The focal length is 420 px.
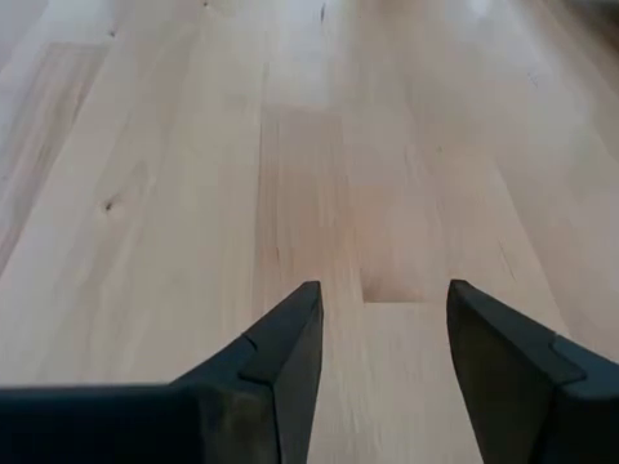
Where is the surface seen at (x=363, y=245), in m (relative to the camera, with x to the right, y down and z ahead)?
(0.025, 0.006, 0.196)

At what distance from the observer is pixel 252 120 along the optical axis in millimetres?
241

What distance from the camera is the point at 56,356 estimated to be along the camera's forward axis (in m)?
0.151

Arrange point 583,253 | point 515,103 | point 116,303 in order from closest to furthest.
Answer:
point 116,303, point 583,253, point 515,103

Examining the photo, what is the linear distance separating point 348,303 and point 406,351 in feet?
0.099

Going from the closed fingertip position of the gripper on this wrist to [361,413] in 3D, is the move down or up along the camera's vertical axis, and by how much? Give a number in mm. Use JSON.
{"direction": "down", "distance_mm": 46}

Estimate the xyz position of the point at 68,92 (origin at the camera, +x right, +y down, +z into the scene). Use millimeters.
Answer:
(-129, -75, 236)

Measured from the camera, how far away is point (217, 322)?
0.165 metres

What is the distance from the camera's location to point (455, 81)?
29.7cm

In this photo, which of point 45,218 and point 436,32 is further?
point 436,32

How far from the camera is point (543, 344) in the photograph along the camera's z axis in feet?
0.224

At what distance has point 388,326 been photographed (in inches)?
6.76

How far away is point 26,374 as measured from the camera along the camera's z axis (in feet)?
0.480

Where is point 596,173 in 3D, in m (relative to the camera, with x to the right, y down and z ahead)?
(0.182, -0.037, 0.252)

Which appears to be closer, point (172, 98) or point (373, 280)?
point (373, 280)

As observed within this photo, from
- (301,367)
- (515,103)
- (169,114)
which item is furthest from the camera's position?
(515,103)

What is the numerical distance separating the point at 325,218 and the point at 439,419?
0.328 feet

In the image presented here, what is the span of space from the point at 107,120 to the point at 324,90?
12.6 cm

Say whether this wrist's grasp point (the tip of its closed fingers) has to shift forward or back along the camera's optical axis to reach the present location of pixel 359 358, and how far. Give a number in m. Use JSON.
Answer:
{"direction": "forward", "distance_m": 0.054}

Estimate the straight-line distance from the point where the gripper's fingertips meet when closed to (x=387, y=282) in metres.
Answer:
0.078

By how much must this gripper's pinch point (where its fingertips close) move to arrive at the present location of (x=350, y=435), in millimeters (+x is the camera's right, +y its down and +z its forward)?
(-5, 51, 37)

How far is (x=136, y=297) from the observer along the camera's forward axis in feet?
0.549

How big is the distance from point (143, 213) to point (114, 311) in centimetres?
4.8

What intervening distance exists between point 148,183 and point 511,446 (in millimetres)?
182

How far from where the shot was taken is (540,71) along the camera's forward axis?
0.324 metres

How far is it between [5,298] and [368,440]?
0.461ft

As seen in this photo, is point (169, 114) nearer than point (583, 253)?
No
